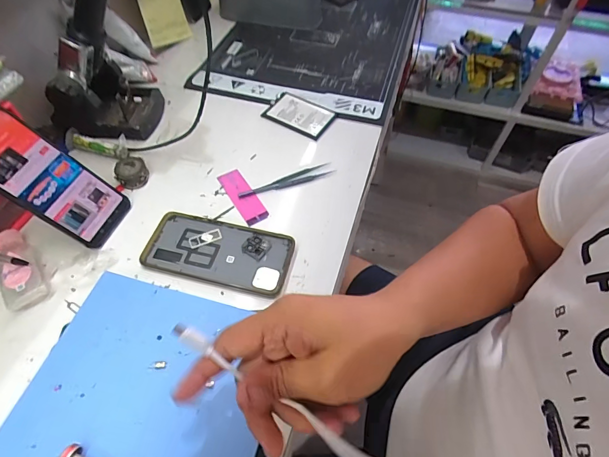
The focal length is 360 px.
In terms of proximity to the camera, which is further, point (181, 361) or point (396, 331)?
point (181, 361)

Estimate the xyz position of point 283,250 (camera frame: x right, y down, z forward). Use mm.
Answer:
(-25, 25, 423)

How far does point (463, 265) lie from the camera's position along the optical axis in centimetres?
32.6

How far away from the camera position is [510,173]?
4.905 ft

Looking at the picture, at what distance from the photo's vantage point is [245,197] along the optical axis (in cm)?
47.2

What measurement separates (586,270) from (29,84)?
0.791 metres

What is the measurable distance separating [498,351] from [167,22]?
2.673 ft

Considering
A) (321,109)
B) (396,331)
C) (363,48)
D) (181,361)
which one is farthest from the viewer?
(363,48)

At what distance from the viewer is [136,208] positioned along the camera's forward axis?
1.525 ft

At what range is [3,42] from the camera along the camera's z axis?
1.857 ft

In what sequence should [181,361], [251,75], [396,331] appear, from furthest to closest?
[251,75], [181,361], [396,331]

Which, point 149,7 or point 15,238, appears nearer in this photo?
point 15,238

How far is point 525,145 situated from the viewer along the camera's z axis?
55.71 inches

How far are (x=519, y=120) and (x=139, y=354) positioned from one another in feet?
4.714

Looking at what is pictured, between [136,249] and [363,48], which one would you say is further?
[363,48]

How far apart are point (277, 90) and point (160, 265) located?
1.142 feet

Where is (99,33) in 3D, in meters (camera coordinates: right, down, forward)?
(-0.261, -0.249, 0.461)

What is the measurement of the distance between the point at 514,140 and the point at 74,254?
148.7 cm

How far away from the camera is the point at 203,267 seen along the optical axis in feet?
1.349

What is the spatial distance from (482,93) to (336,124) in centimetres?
102.5

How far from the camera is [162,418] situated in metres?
0.321

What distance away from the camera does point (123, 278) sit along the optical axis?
40.1 cm

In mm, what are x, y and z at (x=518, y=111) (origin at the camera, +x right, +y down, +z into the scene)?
(753, -411, 1277)
